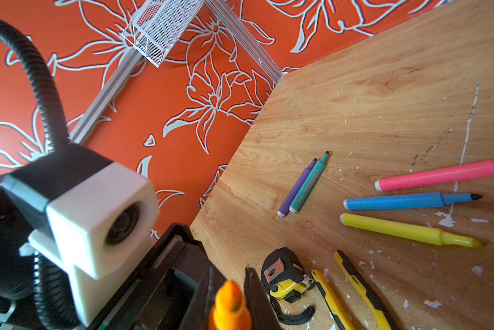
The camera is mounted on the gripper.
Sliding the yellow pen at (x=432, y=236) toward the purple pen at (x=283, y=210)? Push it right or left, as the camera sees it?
Left.
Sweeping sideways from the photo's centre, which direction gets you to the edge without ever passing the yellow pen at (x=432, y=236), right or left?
Left.
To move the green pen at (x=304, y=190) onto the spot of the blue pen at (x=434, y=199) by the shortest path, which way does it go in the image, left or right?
Right.
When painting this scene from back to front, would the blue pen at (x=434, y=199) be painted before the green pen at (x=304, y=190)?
No.
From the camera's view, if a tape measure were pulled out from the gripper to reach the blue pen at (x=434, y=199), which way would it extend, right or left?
Right.
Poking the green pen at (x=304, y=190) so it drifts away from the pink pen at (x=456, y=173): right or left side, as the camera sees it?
Right.
